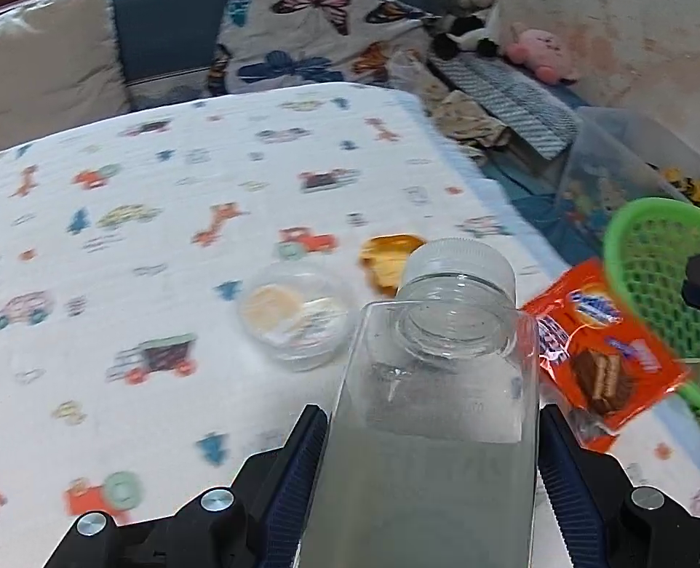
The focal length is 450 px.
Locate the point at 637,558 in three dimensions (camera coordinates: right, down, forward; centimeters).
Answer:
(4.7, 4.8, 5.4)

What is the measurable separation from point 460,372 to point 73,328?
9.92 inches

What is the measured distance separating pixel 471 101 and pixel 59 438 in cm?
112.4

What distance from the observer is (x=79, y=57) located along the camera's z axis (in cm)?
79.1

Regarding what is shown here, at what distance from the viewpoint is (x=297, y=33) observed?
98.9 cm

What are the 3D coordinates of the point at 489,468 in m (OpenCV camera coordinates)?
(0.031, 0.042, 0.092)

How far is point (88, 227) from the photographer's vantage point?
312mm

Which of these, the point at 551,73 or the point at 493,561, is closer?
the point at 493,561

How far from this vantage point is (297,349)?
9.56 inches

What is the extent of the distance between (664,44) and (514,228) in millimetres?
912

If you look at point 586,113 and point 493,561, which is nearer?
point 493,561

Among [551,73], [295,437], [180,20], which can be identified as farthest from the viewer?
[551,73]

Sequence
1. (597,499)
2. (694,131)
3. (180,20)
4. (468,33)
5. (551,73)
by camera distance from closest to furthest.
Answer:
(597,499)
(694,131)
(180,20)
(551,73)
(468,33)

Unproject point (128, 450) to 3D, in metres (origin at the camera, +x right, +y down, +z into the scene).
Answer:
(-0.121, 0.085, 0.205)

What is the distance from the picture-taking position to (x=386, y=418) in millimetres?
105

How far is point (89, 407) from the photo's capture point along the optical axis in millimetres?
217

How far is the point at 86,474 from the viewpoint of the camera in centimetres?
19.1

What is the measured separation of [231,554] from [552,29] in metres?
1.42

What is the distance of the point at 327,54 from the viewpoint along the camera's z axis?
103.2cm

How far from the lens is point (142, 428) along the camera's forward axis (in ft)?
0.71

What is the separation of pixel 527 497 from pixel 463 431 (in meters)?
0.02

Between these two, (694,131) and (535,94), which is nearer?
(694,131)

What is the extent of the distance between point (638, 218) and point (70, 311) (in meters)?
0.50
